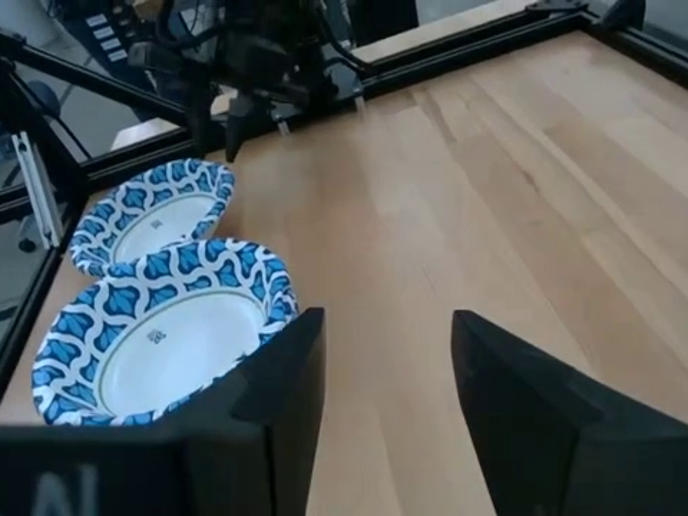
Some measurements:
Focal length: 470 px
Give me the difference in range between the spot at (323,252) and the spot at (488,311), the first being farther. Report lengths in centimeters. Answer in a sentence.
Answer: The spot at (323,252) sits 9.7 centimeters further back.
Tell me the distance from the viewpoint to the spot at (476,207). Report lengths in centimeters. Answer in a sentence.
Answer: I'd say 42.3 centimeters.
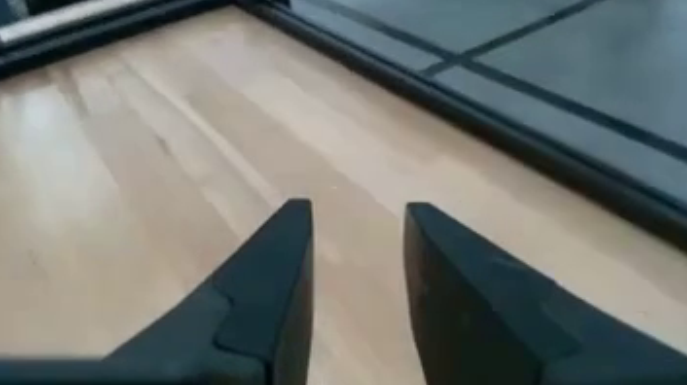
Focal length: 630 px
Give me the difference in range between the spot at (224,20) and the spot at (314,78), the first being farther. Report lengths in centimeters. Answer in a sentence.
Answer: The spot at (224,20) sits 14.9 centimeters further back.
Tell me the distance from the viewpoint to the spot at (670,26). Report lengths in centimeters. Answer in a sentence.
Answer: I'd say 237.6 centimeters.
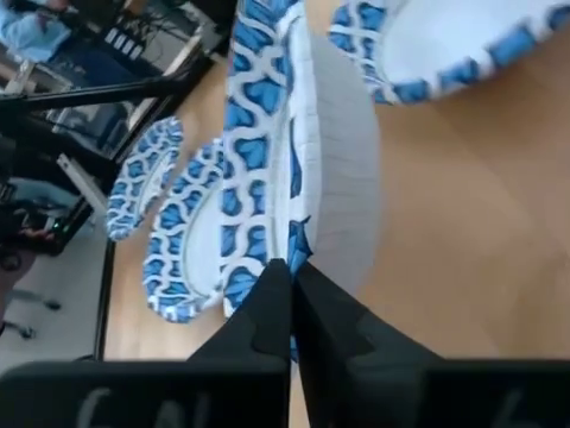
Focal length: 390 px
Give me the difference in range between the spot at (94,50) and the spot at (505,60), the first being farther. Report lengths in centimeters. Answer in a sentence.
Answer: The spot at (94,50) sits 157.3 centimeters further back.
Tell me the distance from the viewpoint to the spot at (192,244). Report lengths in centimeters. Answer in a sentence.
Answer: I'd say 39.1 centimeters.
